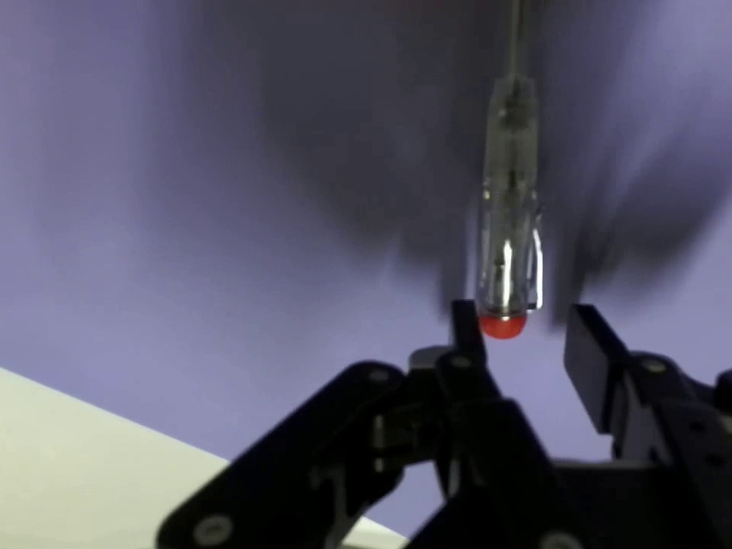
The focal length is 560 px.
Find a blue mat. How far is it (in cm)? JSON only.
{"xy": [290, 320], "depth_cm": 19.2}
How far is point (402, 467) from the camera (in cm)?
12.2
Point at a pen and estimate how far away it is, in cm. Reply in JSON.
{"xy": [509, 191], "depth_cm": 16.1}
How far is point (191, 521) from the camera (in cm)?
8.1
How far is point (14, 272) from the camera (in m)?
0.19
